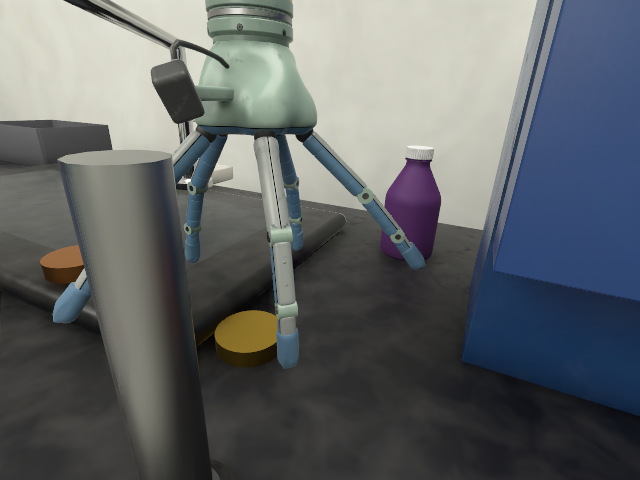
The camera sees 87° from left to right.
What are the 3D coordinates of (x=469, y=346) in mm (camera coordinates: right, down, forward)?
(149, 106, 336)

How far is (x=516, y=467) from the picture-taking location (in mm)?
246

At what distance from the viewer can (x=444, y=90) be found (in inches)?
44.08

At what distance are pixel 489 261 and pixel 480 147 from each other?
97.1 cm

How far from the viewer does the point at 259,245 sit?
0.514 meters

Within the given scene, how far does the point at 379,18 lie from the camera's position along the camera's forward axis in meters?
1.131

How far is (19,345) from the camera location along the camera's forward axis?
34.4cm

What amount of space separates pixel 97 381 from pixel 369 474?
248 mm

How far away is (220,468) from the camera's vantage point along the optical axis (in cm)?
21.8

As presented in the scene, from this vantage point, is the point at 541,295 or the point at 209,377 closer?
the point at 541,295

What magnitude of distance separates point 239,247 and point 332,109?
962mm

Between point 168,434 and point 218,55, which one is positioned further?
point 218,55

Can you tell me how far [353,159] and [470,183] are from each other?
43.8 centimetres

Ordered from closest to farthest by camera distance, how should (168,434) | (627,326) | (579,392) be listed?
(168,434) → (627,326) → (579,392)

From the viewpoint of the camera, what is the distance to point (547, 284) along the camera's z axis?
28.7 cm

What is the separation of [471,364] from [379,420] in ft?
0.410

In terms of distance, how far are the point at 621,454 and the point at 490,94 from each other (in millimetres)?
1068

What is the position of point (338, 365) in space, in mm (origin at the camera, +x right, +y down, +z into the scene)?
(18, 124, 335)

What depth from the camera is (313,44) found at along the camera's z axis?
1.251m

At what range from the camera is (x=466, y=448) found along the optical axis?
0.848 feet

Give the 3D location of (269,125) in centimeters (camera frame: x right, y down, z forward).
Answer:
(-3.3, -7.5, 22.2)

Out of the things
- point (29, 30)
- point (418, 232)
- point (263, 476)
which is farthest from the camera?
point (29, 30)

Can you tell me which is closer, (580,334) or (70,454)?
(70,454)
